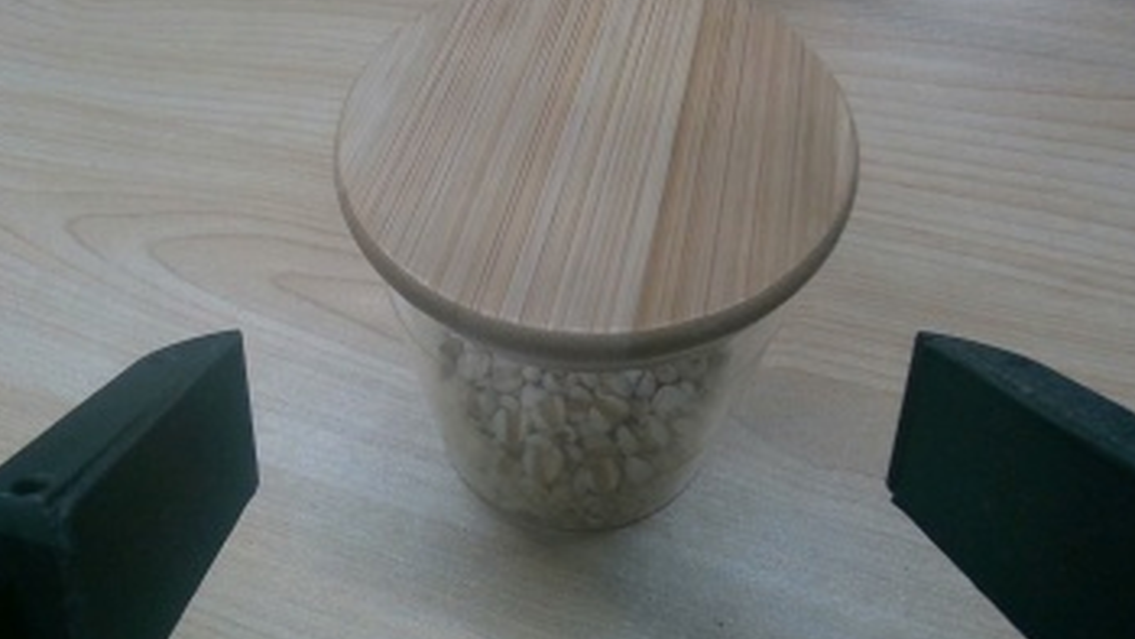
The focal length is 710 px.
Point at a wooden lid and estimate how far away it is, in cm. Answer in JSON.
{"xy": [598, 141], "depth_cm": 8.8}
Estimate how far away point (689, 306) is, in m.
0.076
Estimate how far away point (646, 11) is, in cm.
10.1
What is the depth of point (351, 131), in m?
0.091
